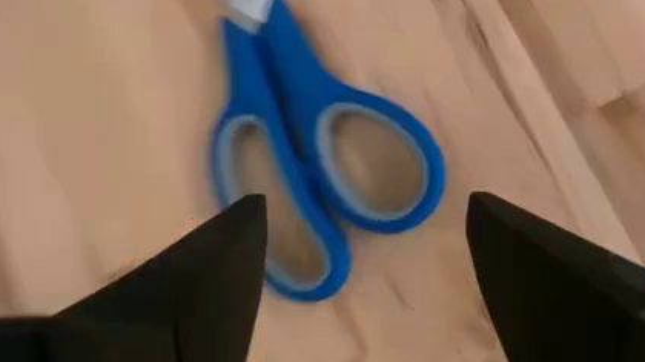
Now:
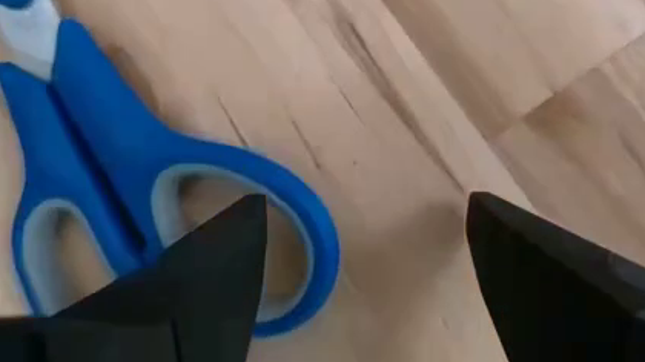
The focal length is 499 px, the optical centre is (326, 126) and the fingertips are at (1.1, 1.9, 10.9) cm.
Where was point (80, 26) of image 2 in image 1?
[282, 2]
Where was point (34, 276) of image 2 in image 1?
[223, 165]
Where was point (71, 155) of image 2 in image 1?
[265, 86]
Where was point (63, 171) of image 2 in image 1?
[257, 96]
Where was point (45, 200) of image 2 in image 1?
[241, 114]
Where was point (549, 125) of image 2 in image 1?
[615, 116]
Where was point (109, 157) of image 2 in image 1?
[292, 91]
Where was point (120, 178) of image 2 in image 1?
[297, 106]
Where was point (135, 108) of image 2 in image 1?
[311, 63]
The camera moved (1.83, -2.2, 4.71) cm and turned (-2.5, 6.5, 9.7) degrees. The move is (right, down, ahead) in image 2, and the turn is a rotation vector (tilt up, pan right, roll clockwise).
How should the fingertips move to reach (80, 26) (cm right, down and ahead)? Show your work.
In image 1: (282, 2)
Lens distortion: small
Corrected for the turn = (282, 2) rotated by (2.5, -6.5, -9.7) degrees = (201, -10)
Disparity in x = 201 - 80 = 121 px
Pixels from centre = 201 - 326 = -125 px
Depth = (focal length × move right - pixels from centre × move ahead) / disparity = (499 × 1.83 - (-125) × 4.71) / 121 = (913.17 - (-588.75)) / 121 = 1501.92 / 121 = 12.4 cm
Right of the camera = (x - centre x) × depth / focal length = (80 - 326) × 12.4 / 499 = -6.1 cm
Down from the camera = (y - centre y) × depth / focal length = (26 - 126) × 12.4 / 499 = -2.5 cm
Offset = (right, down, depth) - fingertips = (-6.1, -2.5, 12.4) - (1.1, 1.9, 10.9) = (-7.2, -4.4, 1.5) cm
Would the fingertips close on that exact spot? no
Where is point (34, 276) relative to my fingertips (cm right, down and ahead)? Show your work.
In image 1: (223, 165)
Lens distortion: small
Corrected for the turn = (223, 165) rotated by (2.5, -6.5, -9.7) degrees = (170, 166)
Disparity in x = 170 - 34 = 136 px
Pixels from centre = 170 - 326 = -156 px
Depth = (focal length × move right - pixels from centre × move ahead) / disparity = (499 × 1.83 - (-156) × 4.71) / 136 = (913.17 - (-734.76)) / 136 = 1647.93 / 136 = 12.1 cm
Right of the camera = (x - centre x) × depth / focal length = (34 - 326) × 12.1 / 499 = -7.1 cm
Down from the camera = (y - centre y) × depth / focal length = (276 - 126) × 12.1 / 499 = 3.6 cm
Offset = (right, down, depth) - fingertips = (-7.1, 3.6, 12.1) - (1.1, 1.9, 10.9) = (-8.2, 1.7, 1.2) cm
Would the fingertips close on that exact spot? no
